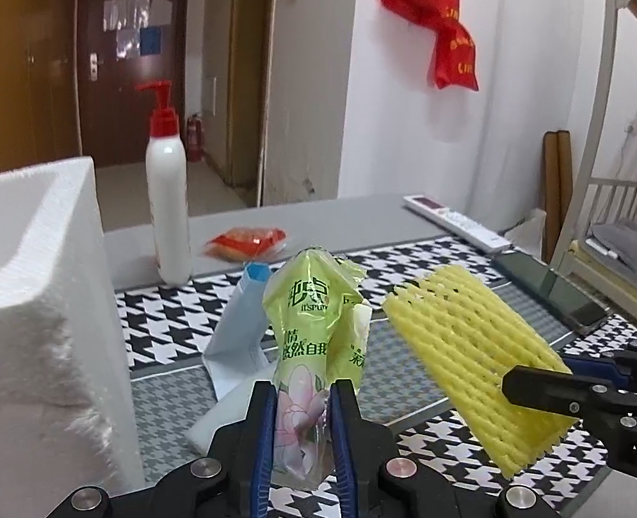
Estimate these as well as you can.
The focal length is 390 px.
Operator: Guess how far the spot at pixel <376, 289> is from the lens. Answer in metres. Answer in a sentence.
Robot: It's 0.409 m away.
Operator: Need to know the nearer one: the spot at pixel <167, 273> or the spot at pixel <182, 366>. Answer in a sentence.
Robot: The spot at pixel <182, 366> is closest.
Operator: Which one is more distant from the lens: the spot at pixel <292, 215> or the spot at pixel <385, 190>? Answer in a sentence.
Robot: I'd go with the spot at pixel <385, 190>.
Operator: depth check: the spot at pixel <96, 436> vs the spot at pixel <24, 41>, which is farther
Answer in a sentence.
Robot: The spot at pixel <24, 41> is more distant.
Operator: How long would a straight line from the spot at pixel <167, 273> to the spot at pixel <96, 436> be, in metres? Tell me briefly.
Robot: 0.266 m or so.
Operator: How far apart are the spot at pixel <24, 41> and the spot at pixel <292, 215> in real space, point to point, in metres? Tell me briefly.
Robot: Looks like 1.772 m.
Operator: Compute the norm of the vector from the spot at pixel <182, 366> to the spot at pixel <376, 289>. Answer in metres. Tell me briefly.
Robot: 0.213 m
